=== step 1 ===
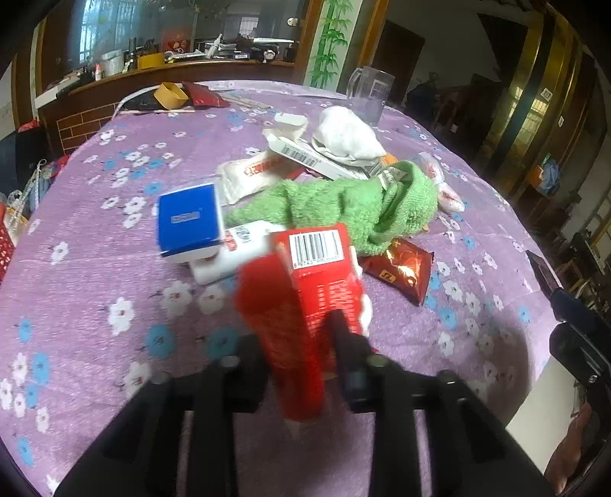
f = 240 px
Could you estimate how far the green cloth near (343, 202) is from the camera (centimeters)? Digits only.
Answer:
13.0
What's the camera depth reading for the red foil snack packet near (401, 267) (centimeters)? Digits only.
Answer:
16.9
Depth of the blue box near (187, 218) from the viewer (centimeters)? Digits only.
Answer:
10.6
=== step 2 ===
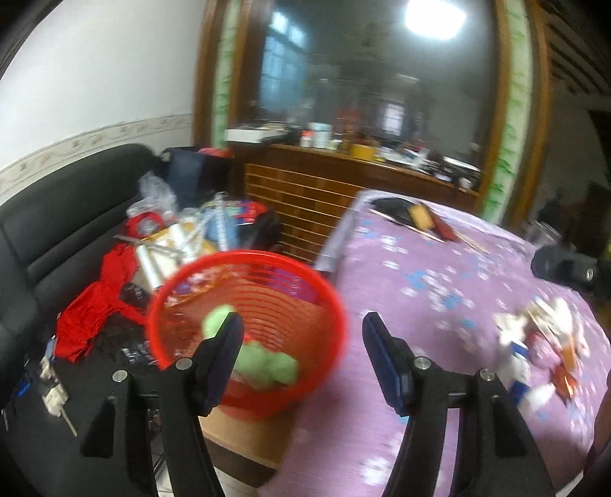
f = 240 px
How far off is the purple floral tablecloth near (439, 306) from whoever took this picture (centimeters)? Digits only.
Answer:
31.7
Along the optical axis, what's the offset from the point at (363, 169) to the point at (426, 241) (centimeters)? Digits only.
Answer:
-38.3
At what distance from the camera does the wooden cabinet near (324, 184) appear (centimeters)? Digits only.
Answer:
96.5
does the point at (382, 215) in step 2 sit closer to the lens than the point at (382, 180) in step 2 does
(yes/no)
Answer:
Yes.
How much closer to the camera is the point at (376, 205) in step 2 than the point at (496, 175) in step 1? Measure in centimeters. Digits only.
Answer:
73.5
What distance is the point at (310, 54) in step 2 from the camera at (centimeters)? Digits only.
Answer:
85.6
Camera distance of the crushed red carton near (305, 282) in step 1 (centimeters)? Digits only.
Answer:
11.8
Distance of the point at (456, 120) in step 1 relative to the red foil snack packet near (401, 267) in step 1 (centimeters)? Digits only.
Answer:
346.3
